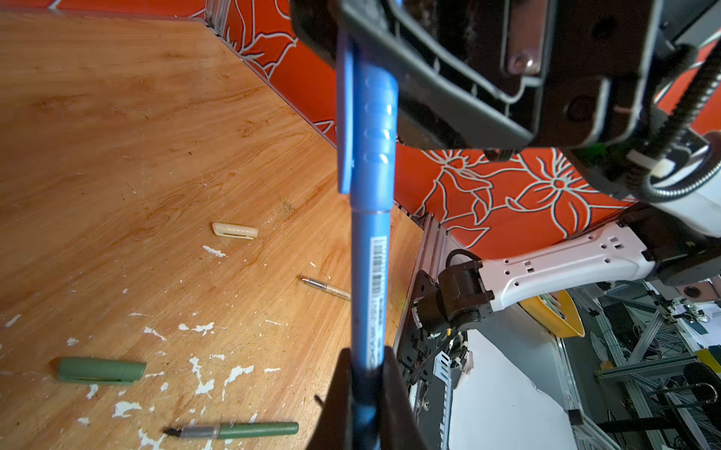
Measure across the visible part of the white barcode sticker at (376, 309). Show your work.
Physical size ≈ 3.9 cm
Edge pixels: (375, 367), (379, 237)
Size in the image = √((379 − 375)² + (367 − 237)²) = 130 px
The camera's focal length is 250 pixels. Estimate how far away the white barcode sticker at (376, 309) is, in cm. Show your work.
Depth = focal length × physical size / size in the image = 250 × 3.9 / 130 = 7.5 cm
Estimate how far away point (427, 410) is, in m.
0.386
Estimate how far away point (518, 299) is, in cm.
36.3
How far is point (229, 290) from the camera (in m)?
0.318
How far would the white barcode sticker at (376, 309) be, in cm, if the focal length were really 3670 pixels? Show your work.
Depth = focal length × physical size / size in the image = 3670 × 3.9 / 130 = 110.1 cm
